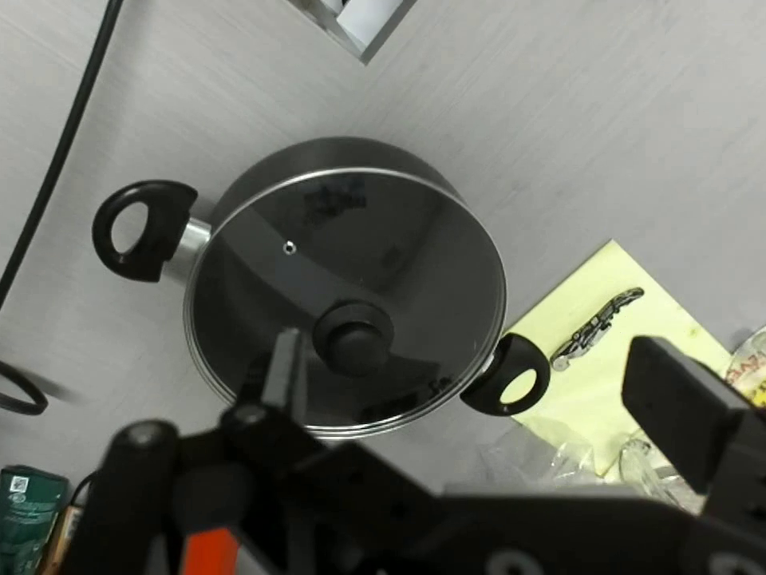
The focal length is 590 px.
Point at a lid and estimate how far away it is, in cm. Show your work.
Position in the image: (352, 271)
Opposite edges: (208, 232), (494, 344)
Span in pixels = sqrt((494 - 208)^2 + (344 - 232)^2) = 307 px
True span ≈ 24.5 cm
Depth = focal length * true span / span in pixels = 590 * 24.5 / 307 = 47.1 cm
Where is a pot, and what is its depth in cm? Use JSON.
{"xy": [335, 152], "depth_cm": 42.0}
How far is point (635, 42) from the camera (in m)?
0.478
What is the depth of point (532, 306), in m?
0.604
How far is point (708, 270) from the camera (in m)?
0.607
